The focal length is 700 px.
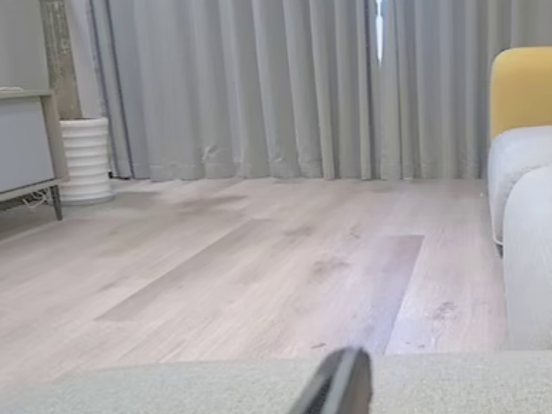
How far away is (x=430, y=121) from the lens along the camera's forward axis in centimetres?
368.2

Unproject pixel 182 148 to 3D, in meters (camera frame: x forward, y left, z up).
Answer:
(4.057, 0.455, 0.293)

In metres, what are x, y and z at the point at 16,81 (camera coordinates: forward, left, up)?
(3.451, 1.032, 0.501)

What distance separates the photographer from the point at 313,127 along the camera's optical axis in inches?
151.93

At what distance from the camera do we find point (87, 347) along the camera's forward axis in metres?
1.643

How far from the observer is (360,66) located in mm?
3738

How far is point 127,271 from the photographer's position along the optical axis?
2275 mm

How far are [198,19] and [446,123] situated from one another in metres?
1.330

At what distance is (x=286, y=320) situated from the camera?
1702 millimetres

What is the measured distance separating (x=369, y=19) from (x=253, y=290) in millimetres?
2152

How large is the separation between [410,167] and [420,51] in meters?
0.584

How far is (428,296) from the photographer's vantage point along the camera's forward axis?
177.5cm

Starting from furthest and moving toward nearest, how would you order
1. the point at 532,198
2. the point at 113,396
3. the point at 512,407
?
1. the point at 532,198
2. the point at 113,396
3. the point at 512,407

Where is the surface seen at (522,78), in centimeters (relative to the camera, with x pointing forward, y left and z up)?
(273.9, -96.4, 53.1)

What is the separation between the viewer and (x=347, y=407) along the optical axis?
0.298 feet

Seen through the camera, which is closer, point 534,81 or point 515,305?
point 515,305

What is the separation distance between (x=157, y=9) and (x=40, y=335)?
8.332 ft

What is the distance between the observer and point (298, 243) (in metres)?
2.462

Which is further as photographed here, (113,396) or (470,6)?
(470,6)

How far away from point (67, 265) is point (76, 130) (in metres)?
1.057

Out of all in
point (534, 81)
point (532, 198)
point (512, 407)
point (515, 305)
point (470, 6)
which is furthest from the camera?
point (470, 6)

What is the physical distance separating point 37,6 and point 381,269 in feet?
7.523

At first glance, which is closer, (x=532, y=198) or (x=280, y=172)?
(x=532, y=198)
